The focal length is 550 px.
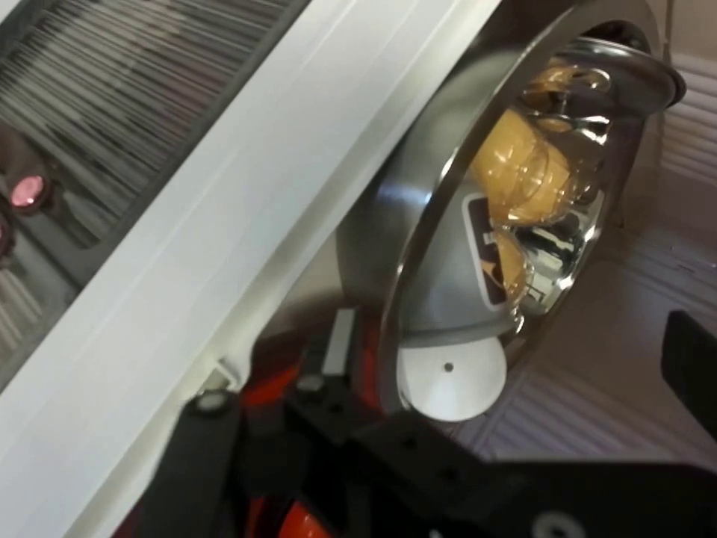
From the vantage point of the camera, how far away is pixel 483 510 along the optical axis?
74 millimetres

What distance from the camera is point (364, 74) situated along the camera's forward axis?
0.187 meters

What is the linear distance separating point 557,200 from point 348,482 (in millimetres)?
180

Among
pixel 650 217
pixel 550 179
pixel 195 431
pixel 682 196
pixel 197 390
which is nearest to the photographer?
pixel 195 431

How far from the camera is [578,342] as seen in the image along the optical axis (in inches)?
17.46

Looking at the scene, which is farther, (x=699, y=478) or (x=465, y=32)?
(x=465, y=32)

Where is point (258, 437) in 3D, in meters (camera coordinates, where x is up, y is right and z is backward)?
(-0.033, -0.019, -0.109)

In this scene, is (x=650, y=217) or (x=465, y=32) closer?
(x=465, y=32)

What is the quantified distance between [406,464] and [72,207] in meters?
0.196

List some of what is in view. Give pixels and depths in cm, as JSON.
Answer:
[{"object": "silver bowl", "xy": [390, 195], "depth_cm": 18.6}]

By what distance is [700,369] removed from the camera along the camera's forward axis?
0.443ft

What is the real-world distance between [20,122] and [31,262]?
0.095 m

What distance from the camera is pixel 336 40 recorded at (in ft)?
0.647

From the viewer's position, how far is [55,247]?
22.0cm

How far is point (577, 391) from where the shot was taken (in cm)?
43.3

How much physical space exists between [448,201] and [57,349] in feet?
0.462

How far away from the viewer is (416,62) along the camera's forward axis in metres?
0.181

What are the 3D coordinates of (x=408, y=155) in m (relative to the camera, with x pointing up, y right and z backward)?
(0.038, 0.017, -0.184)
